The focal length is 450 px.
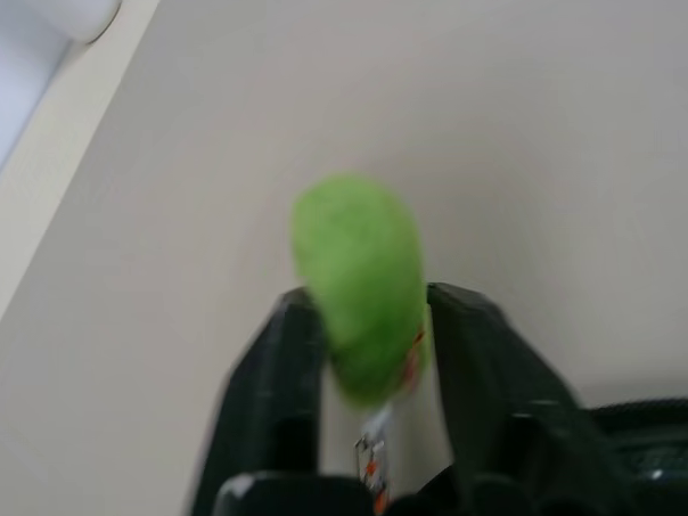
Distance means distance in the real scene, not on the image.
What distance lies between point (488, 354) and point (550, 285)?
5.3 cm

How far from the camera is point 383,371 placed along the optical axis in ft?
0.295

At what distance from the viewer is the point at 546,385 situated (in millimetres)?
73

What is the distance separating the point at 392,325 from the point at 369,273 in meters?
0.011

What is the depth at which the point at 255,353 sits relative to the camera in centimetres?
7.6

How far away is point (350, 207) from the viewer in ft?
0.348

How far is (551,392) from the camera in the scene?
0.072 meters

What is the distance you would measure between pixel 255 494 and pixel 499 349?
0.045 meters

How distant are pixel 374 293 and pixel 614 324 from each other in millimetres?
67

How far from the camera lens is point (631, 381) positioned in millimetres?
106

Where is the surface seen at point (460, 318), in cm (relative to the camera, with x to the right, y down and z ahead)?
(2.1, 1.1, 8.1)

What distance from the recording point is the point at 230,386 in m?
0.073

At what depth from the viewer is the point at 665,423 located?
0.095 metres

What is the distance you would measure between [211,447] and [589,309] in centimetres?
9.7

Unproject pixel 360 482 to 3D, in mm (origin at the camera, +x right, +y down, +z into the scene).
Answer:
(2, 31, 61)

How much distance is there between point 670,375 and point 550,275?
35mm

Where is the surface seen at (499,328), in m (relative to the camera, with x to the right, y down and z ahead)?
(0.028, 0.013, 0.080)

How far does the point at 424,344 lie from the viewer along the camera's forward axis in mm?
100
